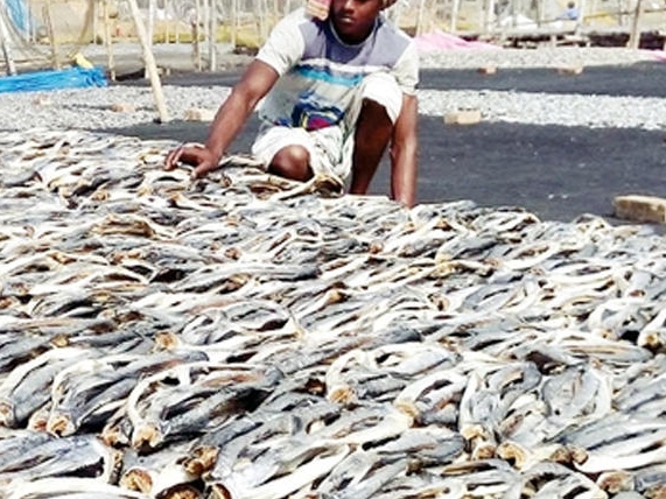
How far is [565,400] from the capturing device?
282cm

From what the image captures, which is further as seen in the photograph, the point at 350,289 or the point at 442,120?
the point at 442,120

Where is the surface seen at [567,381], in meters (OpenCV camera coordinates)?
(0.57, 0.32, 2.91)

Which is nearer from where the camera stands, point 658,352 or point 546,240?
point 658,352

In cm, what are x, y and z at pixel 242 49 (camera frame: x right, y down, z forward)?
(-251, -552, 3209)

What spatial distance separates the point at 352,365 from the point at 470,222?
7.75 feet

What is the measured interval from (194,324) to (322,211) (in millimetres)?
1903

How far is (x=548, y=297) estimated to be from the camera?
393cm

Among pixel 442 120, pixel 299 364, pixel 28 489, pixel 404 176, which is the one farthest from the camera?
pixel 442 120

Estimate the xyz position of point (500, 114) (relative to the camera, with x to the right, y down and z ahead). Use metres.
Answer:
(2.04, -1.65, 14.58)

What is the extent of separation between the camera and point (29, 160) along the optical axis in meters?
5.63

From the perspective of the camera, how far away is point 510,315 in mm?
3670

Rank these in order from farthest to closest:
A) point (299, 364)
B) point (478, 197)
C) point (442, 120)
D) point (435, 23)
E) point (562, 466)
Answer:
point (435, 23)
point (442, 120)
point (478, 197)
point (299, 364)
point (562, 466)

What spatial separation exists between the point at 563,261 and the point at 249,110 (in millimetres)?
2009

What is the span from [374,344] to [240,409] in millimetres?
659

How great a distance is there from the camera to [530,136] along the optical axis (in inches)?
494

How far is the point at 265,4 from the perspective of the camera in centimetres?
3182

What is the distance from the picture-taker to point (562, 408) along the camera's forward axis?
9.13 feet

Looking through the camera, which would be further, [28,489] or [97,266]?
[97,266]

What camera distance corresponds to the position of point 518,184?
388 inches

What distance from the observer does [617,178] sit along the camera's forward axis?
10.1m

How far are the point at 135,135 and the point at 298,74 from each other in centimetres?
753

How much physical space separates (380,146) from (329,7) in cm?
85
